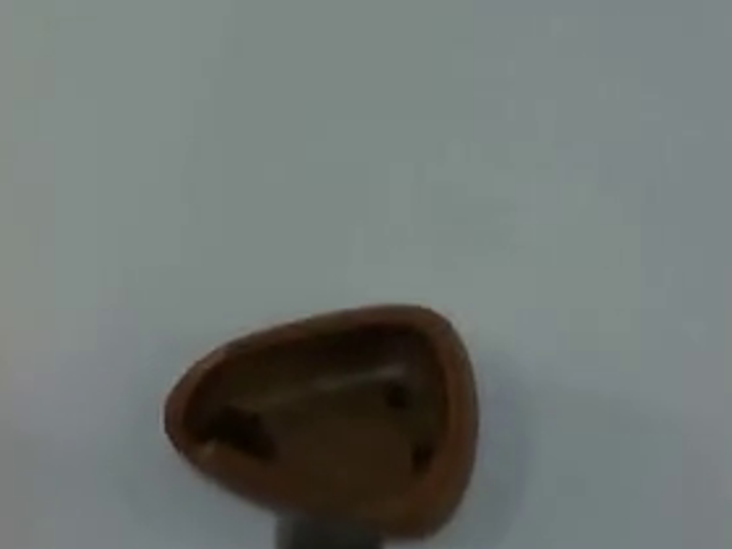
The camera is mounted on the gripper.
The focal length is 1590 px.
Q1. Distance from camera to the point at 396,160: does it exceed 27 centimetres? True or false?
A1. true

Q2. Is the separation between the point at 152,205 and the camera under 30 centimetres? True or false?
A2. false

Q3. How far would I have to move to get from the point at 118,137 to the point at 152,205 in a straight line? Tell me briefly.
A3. I'd say 3.6 centimetres.

